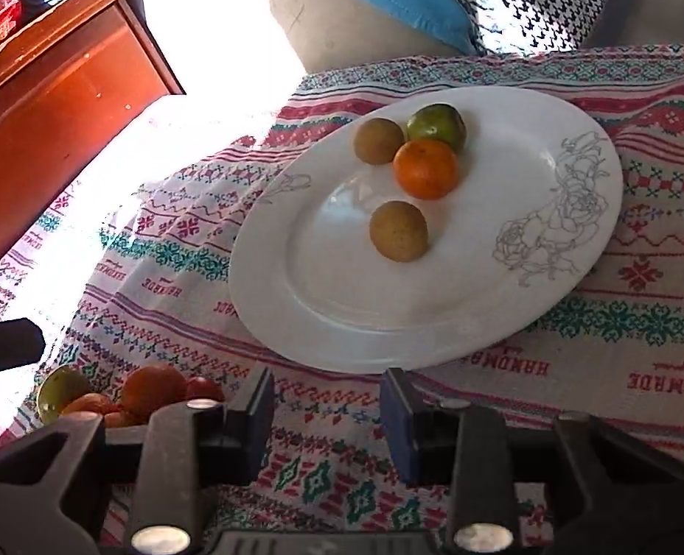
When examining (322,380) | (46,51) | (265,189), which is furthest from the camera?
(46,51)

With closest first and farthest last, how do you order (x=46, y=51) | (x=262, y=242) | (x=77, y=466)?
1. (x=77, y=466)
2. (x=262, y=242)
3. (x=46, y=51)

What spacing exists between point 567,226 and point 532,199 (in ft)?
0.111

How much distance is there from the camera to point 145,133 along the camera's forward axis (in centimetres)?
50.8

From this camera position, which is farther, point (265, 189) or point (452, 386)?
point (265, 189)

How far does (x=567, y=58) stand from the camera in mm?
320

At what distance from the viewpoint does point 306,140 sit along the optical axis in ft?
1.238

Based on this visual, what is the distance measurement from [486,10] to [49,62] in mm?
403

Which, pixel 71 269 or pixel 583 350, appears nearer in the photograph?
pixel 583 350

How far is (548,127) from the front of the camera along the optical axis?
26.8 centimetres

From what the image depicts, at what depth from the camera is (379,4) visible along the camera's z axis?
0.370 m

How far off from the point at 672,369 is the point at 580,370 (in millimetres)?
35

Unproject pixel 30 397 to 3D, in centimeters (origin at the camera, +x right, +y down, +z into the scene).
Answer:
(-19.2, 7.7, 29.7)

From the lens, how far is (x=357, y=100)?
37.9cm

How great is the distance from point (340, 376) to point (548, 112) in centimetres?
17.8

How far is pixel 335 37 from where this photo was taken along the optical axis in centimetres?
41.8

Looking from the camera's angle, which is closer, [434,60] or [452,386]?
[452,386]

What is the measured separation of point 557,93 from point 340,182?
0.144 m

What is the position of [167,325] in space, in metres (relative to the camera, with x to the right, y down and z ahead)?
(-0.097, 0.028, 0.296)

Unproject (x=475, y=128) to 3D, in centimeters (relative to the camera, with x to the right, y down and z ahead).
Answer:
(7.7, -8.5, 30.1)

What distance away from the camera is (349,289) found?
0.257 meters

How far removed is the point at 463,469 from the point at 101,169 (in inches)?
19.45

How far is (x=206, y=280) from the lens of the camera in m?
0.316
